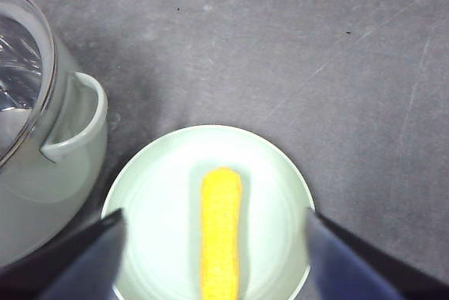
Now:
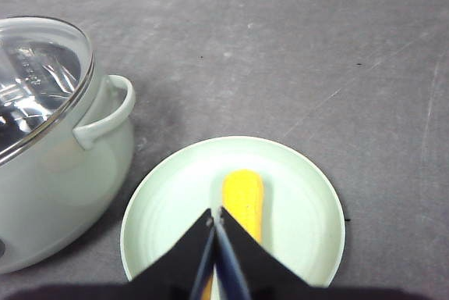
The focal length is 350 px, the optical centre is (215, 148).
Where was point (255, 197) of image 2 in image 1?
[233, 202]
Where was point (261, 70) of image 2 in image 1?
[244, 33]
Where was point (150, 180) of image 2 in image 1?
[126, 172]
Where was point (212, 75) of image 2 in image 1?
[190, 36]
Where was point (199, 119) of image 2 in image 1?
[176, 94]
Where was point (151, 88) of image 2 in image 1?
[122, 49]
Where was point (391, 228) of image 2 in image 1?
[359, 228]
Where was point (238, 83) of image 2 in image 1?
[218, 48]
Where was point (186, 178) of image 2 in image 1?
[164, 167]
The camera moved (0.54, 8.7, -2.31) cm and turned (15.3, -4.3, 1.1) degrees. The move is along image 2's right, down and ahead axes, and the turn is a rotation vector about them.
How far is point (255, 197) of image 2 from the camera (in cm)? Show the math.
Same point in image 1: (233, 202)
Lens distortion: small
Without the rotation = (233, 202) rotated by (-15.3, 4.3, -1.1) degrees = (264, 305)
Shift in y = 305 - 197 = 108 px
Pixels from centre = 305 - 148 = 157 px
Depth = (focal length × move down - pixels from centre × move ahead) / shift = (350 × 8.7 - 157 × (-2.31)) / 108 = (3045 - (-362.67)) / 108 = 3407.67 / 108 = 31.6 cm
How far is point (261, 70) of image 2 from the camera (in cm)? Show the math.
Same point in image 1: (244, 33)
Lens distortion: small
Without the rotation = (244, 33) rotated by (-15.3, 4.3, -1.1) degrees = (267, 129)
Shift in y = 129 - 70 = 59 px
Pixels from centre = 129 - 148 = -19 px
Depth = (focal length × move down - pixels from centre × move ahead) / shift = (350 × 8.7 - (-19) × (-2.31)) / 59 = (3045 - 43.89) / 59 = 3001.11 / 59 = 50.9 cm
